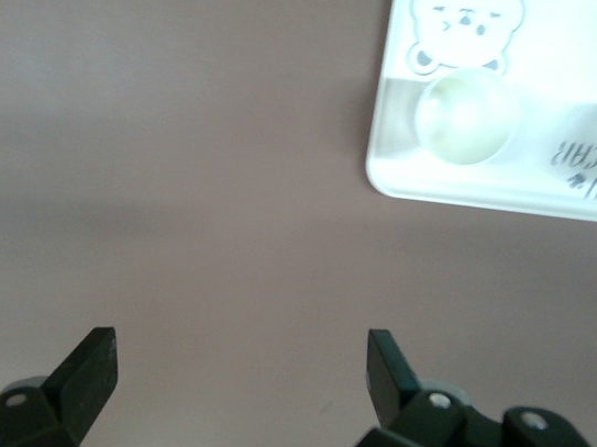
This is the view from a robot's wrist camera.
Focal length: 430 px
[request] Before grasping the tray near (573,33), what lateral and vertical alignment move is needed?
[reply] 11.3 inches to the right and 7.3 inches up
[request] Distance the end effector must still advance to draw level with the tray?
[reply] About 9.3 inches
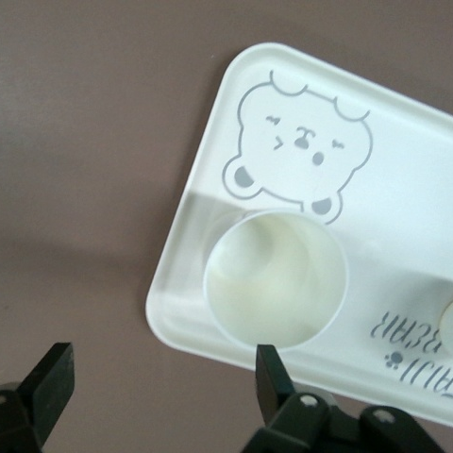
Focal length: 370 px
[request] Before grasping the cup near (275,278), what lateral and vertical alignment move is needed?
[reply] 3.0 inches to the right and 0.7 inches up
[request] Distance the end effector must still advance to draw level with the cup near (275,278)?
[reply] About 4.3 inches
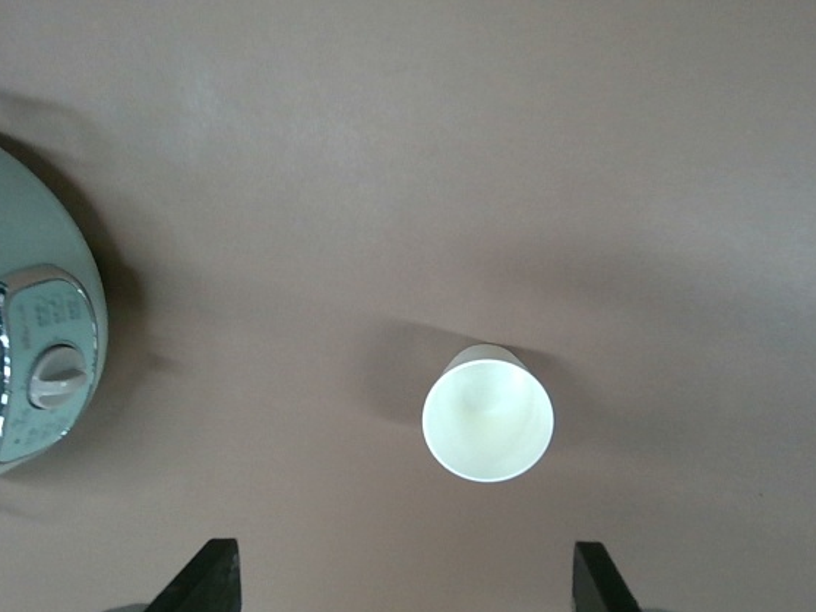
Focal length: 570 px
[request] Before grasping the round appliance near (29,337), what lateral and vertical alignment move is needed?
[reply] 8.7 inches to the left and 2.4 inches up
[request] Distance the end effector must still advance to draw level with the round appliance near (29,337)?
[reply] About 6.2 inches
